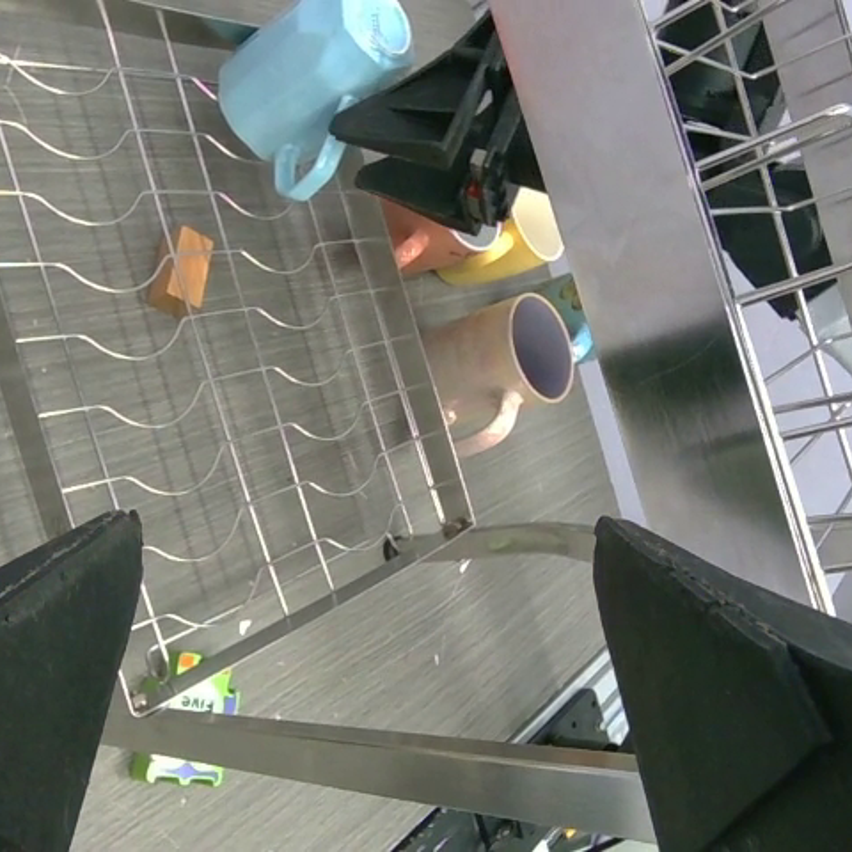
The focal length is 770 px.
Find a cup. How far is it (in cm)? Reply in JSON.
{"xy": [501, 354], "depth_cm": 56.4}
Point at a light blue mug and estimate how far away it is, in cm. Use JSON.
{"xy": [332, 48], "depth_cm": 43.5}
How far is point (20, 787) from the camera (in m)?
0.099
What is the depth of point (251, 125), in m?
0.488
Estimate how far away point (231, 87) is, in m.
0.485
